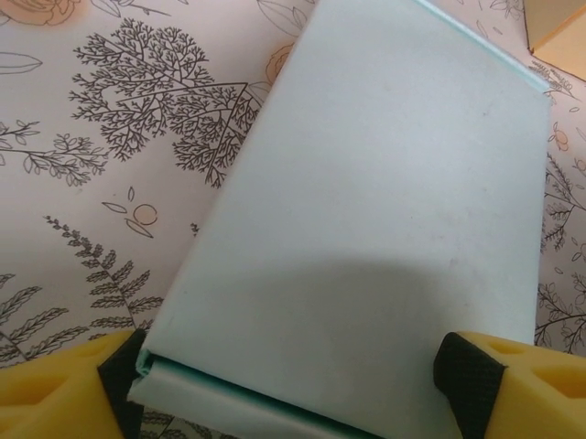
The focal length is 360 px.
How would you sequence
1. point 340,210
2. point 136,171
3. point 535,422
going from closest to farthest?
point 535,422
point 340,210
point 136,171

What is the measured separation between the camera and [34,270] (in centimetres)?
10.4

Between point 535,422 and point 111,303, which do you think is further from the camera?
point 111,303

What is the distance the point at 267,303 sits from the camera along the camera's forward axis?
82 millimetres

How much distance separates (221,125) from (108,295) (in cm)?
7.2

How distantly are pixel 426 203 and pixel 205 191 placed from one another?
7.5cm

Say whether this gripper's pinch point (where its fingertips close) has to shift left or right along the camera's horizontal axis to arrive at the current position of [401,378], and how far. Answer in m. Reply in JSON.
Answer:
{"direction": "right", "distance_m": 0.025}

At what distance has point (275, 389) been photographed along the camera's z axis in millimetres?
77

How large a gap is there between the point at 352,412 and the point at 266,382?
0.073ft

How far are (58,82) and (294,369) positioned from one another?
0.398 ft

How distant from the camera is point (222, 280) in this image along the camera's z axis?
0.260 feet

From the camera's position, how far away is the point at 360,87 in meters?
0.110

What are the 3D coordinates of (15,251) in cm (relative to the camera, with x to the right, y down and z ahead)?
(-8.2, 0.9, 10.3)

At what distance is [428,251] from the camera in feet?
0.335

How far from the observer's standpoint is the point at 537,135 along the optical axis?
5.25 inches

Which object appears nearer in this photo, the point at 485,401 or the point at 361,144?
the point at 485,401

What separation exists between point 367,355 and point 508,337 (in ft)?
0.160

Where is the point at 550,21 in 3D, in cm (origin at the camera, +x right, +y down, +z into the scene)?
(15.4, -12.0, 21.3)

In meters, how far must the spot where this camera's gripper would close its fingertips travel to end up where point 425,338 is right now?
0.033

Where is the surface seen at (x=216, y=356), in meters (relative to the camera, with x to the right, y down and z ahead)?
(-0.017, 0.029, 0.074)

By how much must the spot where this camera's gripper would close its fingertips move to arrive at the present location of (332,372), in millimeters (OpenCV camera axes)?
(7, 1, -11)

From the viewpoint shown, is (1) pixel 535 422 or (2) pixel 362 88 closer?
(1) pixel 535 422

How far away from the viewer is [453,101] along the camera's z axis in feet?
0.400

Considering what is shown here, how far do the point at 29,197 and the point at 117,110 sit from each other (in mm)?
41

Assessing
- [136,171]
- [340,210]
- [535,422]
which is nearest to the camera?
[535,422]

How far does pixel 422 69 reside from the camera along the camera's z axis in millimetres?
121

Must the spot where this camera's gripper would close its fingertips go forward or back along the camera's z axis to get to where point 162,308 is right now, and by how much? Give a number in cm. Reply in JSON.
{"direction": "back", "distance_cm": 1.9}
